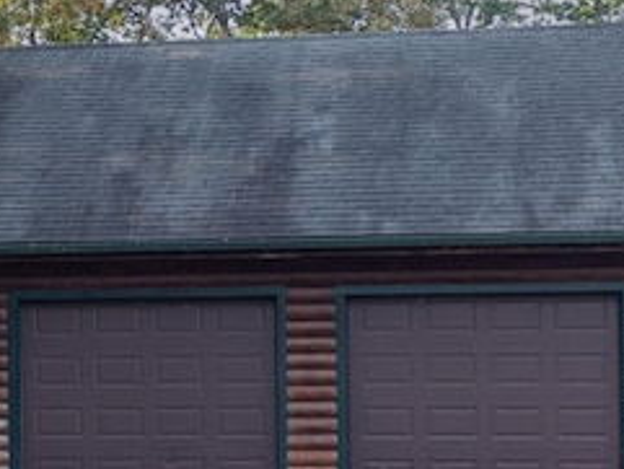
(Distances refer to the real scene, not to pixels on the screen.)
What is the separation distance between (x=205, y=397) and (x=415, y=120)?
3204mm

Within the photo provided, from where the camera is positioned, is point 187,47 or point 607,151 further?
point 187,47

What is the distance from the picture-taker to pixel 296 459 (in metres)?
11.3

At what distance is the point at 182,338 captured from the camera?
37.6ft

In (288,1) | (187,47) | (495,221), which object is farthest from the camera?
(288,1)

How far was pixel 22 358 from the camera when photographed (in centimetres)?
1147

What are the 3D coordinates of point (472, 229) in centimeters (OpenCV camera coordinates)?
(124, -4, 1089)

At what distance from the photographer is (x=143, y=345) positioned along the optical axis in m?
11.5

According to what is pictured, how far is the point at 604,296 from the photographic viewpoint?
36.7 feet

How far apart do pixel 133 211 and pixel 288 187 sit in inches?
52.1

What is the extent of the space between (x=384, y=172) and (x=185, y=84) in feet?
8.99

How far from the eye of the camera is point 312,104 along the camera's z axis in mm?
13001

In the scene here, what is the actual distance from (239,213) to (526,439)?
2.94 metres

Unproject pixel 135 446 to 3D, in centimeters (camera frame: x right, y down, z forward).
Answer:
(-148, 178, 1141)

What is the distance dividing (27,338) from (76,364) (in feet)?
1.56

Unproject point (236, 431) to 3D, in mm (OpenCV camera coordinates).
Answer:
(-624, 1635, 11371)

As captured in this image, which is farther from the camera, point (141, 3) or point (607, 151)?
point (141, 3)

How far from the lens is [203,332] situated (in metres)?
11.5

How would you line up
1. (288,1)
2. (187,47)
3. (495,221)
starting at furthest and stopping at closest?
(288,1) → (187,47) → (495,221)

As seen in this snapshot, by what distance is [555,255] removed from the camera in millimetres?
11128

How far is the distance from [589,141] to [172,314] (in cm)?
383

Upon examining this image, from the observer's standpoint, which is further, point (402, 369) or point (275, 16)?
point (275, 16)

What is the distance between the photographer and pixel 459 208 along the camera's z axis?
11167 millimetres
